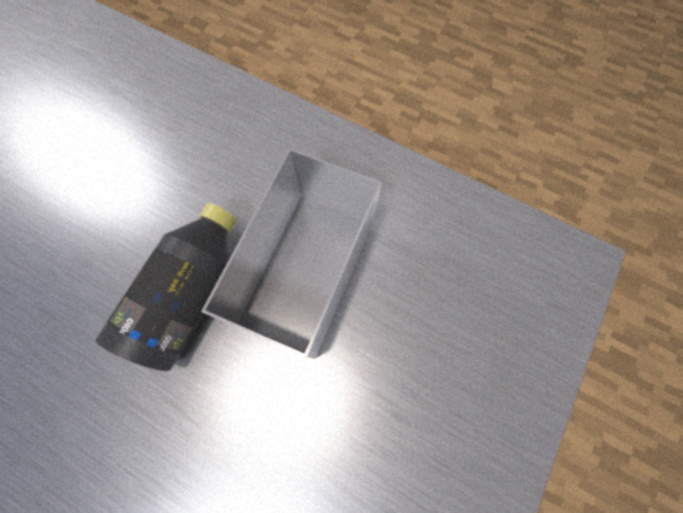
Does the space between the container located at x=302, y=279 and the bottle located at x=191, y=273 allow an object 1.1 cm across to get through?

yes

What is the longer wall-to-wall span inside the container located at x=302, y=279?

about 13.9 cm

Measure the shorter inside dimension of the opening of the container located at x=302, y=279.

about 7.6 cm

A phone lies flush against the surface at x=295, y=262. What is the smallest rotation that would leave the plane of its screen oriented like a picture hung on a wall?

about 90°

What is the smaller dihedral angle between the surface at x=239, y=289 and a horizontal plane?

about 90°

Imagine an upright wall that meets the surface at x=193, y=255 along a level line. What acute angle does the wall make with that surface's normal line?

about 25°

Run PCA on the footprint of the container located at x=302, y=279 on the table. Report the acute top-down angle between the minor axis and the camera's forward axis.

about 67°

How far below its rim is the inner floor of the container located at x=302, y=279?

about 8.0 cm

